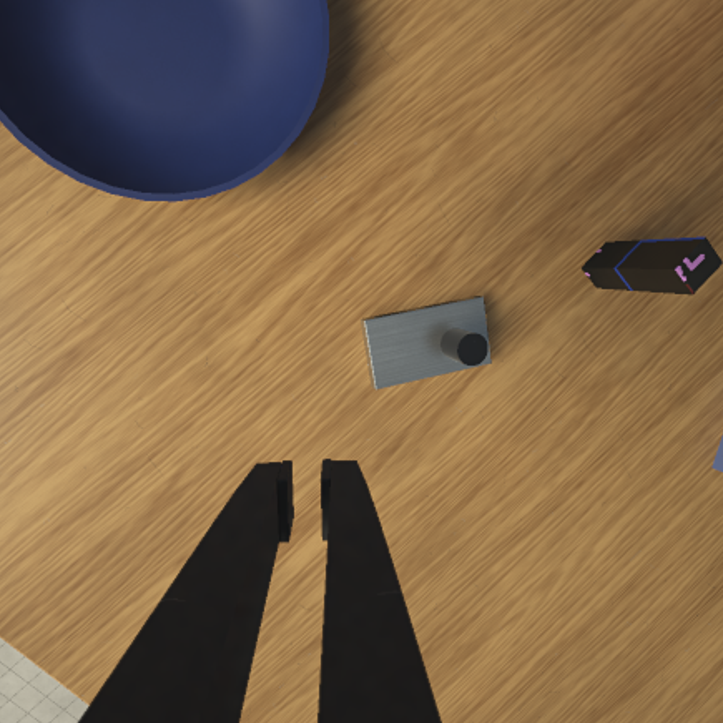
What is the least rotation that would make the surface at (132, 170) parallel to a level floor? About 46°.
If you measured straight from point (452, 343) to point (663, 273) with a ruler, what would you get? About 10 centimeters.
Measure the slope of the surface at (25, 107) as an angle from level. About 50°.
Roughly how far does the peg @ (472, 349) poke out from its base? About 2 centimeters.
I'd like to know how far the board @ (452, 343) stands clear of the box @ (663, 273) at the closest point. About 6 centimeters.
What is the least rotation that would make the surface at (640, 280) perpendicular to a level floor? About 0°.
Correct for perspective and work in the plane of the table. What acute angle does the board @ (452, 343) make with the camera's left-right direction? About 10°.
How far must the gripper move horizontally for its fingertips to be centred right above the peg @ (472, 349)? About 10 centimeters.
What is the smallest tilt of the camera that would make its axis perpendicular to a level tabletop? About 17°.
